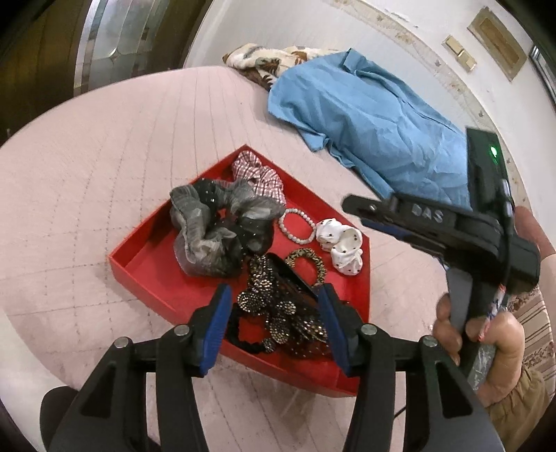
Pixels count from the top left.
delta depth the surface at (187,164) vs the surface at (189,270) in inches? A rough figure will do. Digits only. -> 4
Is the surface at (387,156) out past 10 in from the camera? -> Yes
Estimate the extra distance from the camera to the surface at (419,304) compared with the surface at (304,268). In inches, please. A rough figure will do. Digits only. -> 4
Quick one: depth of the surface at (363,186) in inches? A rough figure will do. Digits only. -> 21
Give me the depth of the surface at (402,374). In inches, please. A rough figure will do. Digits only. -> 9
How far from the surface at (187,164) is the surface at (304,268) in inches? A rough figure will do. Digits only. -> 8
